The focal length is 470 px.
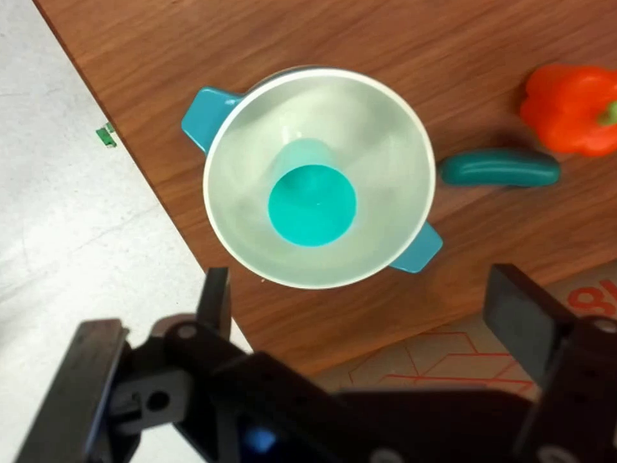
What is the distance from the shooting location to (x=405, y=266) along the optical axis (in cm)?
27.7

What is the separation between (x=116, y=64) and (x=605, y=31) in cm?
28.5

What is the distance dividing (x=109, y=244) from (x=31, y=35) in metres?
0.478

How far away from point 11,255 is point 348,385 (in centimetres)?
107.6

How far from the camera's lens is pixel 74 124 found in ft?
3.290

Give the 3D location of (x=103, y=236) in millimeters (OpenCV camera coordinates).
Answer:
(-494, 12, 1107)

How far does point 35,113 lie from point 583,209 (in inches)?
41.33

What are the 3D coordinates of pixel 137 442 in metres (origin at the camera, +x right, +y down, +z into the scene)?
(-0.041, 0.050, 0.109)

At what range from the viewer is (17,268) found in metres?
1.126

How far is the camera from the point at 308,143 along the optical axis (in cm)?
30.0

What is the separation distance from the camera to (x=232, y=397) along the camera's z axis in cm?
8.9

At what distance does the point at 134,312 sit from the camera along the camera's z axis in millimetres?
1199

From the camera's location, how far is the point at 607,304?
1.138ft

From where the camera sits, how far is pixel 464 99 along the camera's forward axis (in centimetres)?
29.5

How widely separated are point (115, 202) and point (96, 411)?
3.541 ft

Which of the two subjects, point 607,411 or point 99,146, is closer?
point 607,411

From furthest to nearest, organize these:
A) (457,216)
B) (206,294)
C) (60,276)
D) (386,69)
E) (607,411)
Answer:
(60,276) → (457,216) → (386,69) → (206,294) → (607,411)

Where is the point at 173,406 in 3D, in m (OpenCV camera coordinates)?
(-0.033, 0.043, 0.114)

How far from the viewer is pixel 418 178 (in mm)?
258

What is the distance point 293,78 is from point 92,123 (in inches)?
36.24

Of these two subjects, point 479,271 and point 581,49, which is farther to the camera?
point 479,271

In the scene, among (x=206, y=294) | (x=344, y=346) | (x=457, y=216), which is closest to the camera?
(x=206, y=294)
